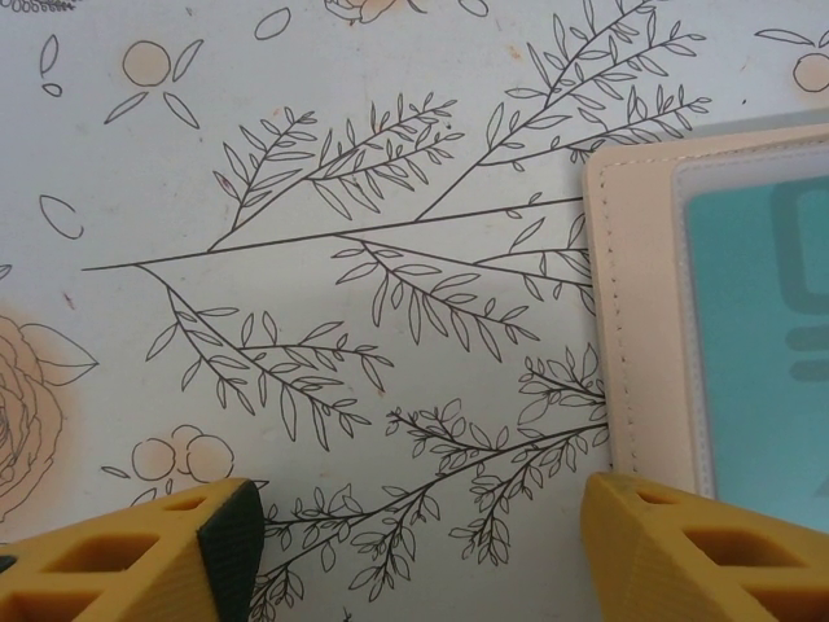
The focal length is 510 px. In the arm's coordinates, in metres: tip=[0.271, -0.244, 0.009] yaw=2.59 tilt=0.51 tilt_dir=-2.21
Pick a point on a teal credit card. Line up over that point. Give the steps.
Teal credit card: at (758, 240)
Where the gripper would land: (418, 495)
Gap right in the picture ≈ 0.064 m
Gap up in the picture ≈ 0.047 m
Picture right, in the arm's axes = (cos(yaw), sin(yaw)) = (cos(2.59), sin(2.59)) = (-0.852, 0.524)
Picture up, in the arm's axes = (-sin(yaw), cos(yaw)) = (-0.524, -0.852)
Move = gap right * picture right + gap up * picture up = 0.064 * (-0.852, 0.524) + 0.047 * (-0.524, -0.852) = (-0.079, -0.007) m
Goal = tip + move = (0.271, -0.244) + (-0.079, -0.007) = (0.192, -0.251) m
Length of the move = sqrt((-0.079)^2 + (-0.007)^2) = 0.079 m
Already lined up (within 0.02 m)? 0.079 >= 0.02, so no
